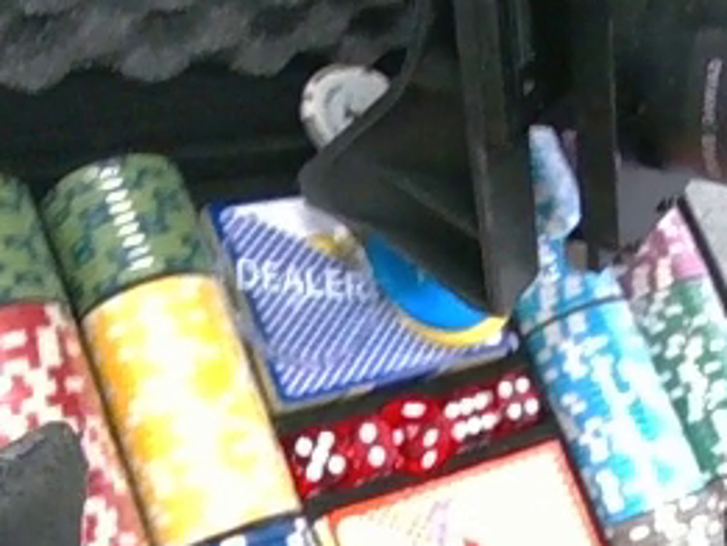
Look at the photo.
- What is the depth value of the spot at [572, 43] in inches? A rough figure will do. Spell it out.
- ten inches
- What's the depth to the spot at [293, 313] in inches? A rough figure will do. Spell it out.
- fourteen inches
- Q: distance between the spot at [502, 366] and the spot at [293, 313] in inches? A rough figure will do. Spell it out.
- three inches
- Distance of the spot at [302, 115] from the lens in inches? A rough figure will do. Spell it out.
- fifteen inches
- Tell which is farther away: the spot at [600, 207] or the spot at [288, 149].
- the spot at [288, 149]
